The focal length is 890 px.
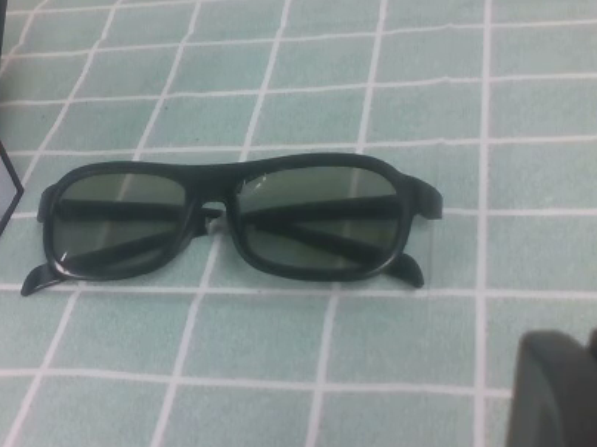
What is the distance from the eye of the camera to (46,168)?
15.49 inches

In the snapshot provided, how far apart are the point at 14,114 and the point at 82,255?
12.2 cm

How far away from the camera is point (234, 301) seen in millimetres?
318

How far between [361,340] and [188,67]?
0.631 feet

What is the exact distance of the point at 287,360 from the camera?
0.296 m

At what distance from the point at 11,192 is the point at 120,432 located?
13.4 cm

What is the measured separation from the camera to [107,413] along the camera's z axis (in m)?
0.291

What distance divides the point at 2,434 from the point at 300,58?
0.721 ft

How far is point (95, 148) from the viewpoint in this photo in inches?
15.71

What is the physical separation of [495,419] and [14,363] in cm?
16.5

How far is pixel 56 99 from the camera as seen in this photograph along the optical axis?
1.420 feet

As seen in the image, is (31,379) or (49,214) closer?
(31,379)

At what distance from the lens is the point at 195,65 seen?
433mm

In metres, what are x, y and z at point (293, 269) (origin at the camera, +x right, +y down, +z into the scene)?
(-0.002, 0.016, 0.318)

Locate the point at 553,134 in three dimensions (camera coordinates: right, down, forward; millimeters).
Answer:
(98, -34, 354)

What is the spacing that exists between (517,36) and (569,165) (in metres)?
0.088

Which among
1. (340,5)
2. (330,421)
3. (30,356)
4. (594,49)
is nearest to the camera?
(330,421)

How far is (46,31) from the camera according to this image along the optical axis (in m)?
0.481

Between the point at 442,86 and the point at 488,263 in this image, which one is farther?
the point at 442,86

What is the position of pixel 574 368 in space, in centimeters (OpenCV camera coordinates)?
(3.0, 1.6, 10.2)

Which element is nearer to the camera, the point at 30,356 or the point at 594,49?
the point at 30,356

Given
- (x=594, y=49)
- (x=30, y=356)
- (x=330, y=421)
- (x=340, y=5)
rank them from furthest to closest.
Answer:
(x=340, y=5) → (x=594, y=49) → (x=30, y=356) → (x=330, y=421)

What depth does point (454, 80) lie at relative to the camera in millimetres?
390
